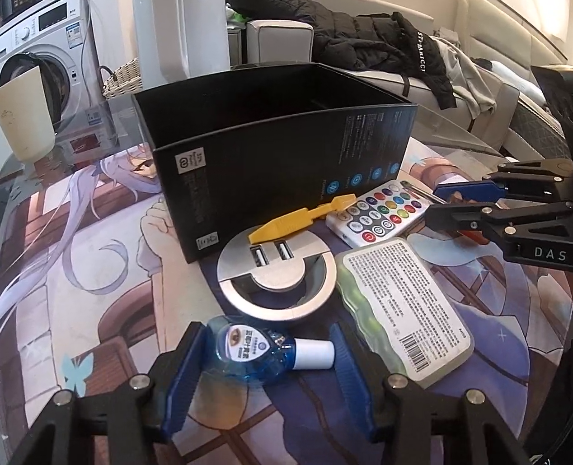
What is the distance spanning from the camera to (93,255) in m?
0.151

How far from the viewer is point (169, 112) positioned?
192 millimetres

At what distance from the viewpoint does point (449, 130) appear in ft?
1.183

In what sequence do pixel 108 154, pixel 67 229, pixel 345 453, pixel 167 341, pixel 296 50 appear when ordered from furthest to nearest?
1. pixel 296 50
2. pixel 108 154
3. pixel 67 229
4. pixel 167 341
5. pixel 345 453

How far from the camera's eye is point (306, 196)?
170 mm

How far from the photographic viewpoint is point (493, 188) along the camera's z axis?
16.5 centimetres

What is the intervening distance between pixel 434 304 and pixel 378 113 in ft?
0.375

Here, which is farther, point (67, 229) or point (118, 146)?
point (118, 146)

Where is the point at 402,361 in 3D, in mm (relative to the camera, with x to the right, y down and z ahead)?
(50, 53, 100)

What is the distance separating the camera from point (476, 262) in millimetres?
165

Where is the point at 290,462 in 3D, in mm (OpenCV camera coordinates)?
(3, 92, 83)

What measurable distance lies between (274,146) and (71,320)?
0.149m

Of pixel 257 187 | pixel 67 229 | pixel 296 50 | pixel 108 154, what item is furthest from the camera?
pixel 296 50

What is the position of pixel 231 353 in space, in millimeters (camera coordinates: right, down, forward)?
(-21, 47, 99)

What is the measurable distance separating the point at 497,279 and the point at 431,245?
6.0 cm

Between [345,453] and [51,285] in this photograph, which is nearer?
[345,453]

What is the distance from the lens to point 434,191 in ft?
0.672

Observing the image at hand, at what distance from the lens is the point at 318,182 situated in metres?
0.167

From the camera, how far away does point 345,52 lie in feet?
2.780

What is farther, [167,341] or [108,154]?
[108,154]

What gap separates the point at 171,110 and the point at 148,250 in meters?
0.114

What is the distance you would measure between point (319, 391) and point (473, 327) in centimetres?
10.0

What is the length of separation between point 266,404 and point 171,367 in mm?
48
